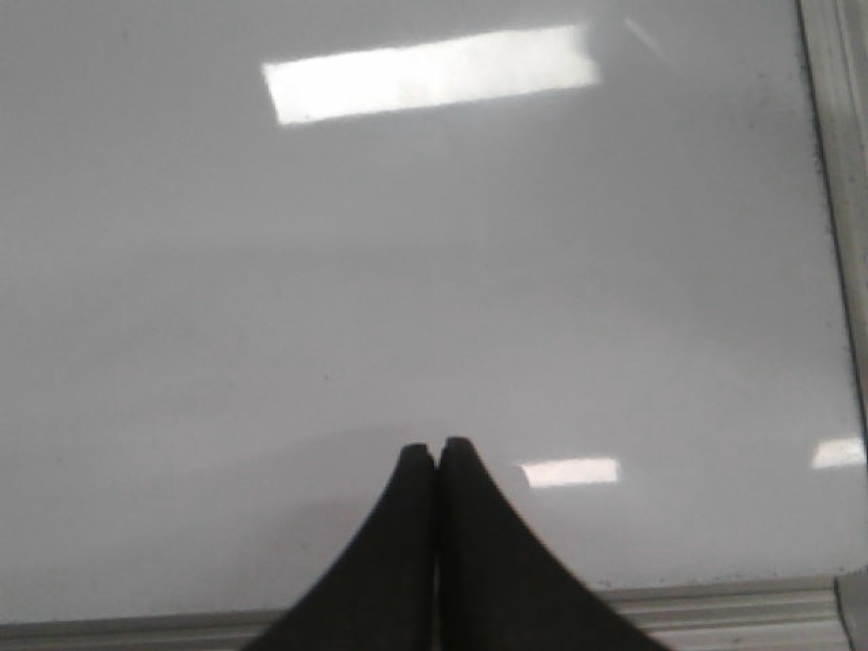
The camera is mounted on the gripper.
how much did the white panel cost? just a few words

can't tell from a photo

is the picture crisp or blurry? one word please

blurry

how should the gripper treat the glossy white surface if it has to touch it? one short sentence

touch it gently and avoid dragging the fingertips so it doesn't get scratched.

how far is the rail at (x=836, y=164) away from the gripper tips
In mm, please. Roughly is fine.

149

